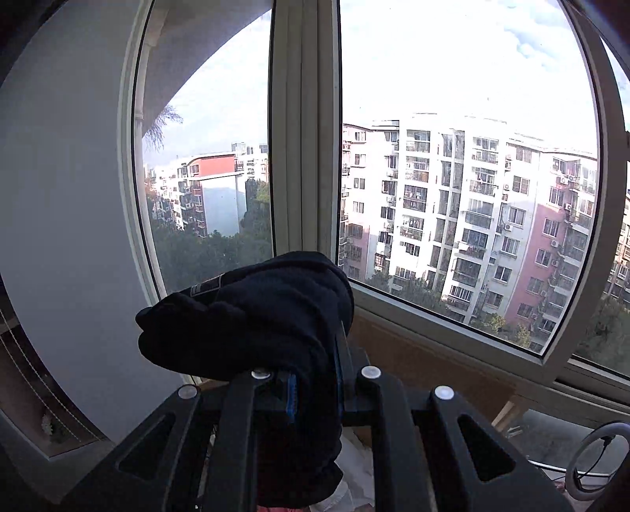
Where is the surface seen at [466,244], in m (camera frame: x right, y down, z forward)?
(0.343, -0.040, 0.477)

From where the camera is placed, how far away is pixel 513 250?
0.39 metres

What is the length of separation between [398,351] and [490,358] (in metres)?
0.24

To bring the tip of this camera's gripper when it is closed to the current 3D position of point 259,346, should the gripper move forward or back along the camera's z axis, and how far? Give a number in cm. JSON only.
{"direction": "back", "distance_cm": 4.1}

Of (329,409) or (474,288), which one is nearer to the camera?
(329,409)

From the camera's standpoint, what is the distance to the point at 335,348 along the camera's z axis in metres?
0.10

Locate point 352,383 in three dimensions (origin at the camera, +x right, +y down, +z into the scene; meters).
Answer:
(0.013, 0.042, 0.077)

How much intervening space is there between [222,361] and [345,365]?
0.163 feet

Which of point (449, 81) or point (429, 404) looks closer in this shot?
point (429, 404)

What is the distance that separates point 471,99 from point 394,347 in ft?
2.03

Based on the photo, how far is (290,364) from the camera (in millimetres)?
86

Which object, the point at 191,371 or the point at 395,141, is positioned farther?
the point at 395,141

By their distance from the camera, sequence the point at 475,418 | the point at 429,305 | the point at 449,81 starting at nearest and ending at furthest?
1. the point at 475,418
2. the point at 449,81
3. the point at 429,305

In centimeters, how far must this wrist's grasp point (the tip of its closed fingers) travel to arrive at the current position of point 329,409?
4.5

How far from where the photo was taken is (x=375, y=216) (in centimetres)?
62.1

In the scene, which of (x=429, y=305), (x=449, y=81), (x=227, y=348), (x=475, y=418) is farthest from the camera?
(x=429, y=305)

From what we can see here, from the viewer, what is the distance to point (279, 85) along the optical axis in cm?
56.8

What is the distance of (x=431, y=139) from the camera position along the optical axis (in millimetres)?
460

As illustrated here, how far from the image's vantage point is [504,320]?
1.422 feet

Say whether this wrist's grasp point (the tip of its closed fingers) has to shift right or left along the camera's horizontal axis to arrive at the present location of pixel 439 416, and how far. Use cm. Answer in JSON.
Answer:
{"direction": "right", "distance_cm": 3.7}

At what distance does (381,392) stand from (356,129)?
0.64 metres

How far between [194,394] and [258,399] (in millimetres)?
23

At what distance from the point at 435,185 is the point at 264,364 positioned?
0.55m

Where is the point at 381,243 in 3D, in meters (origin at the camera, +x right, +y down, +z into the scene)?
(0.177, -0.049, 0.632)

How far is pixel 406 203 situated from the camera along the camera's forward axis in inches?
21.80

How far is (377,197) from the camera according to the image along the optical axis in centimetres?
59.9

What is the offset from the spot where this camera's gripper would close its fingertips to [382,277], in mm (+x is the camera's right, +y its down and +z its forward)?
(184, 6, 527)
